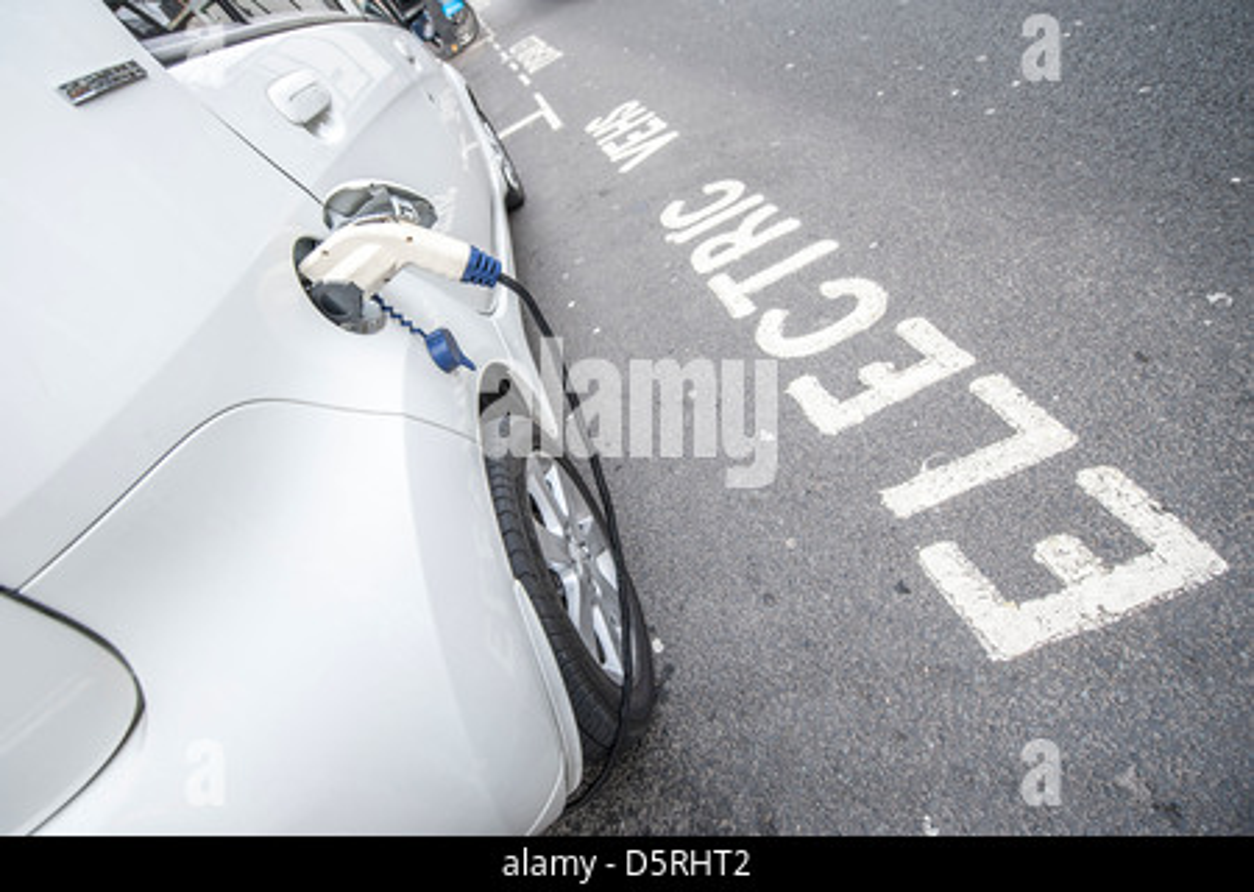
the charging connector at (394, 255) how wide It's about 6.8 centimetres across.
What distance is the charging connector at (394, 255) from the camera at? Around 96.4 centimetres.
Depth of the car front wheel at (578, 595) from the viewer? Maybe 109.0 centimetres.
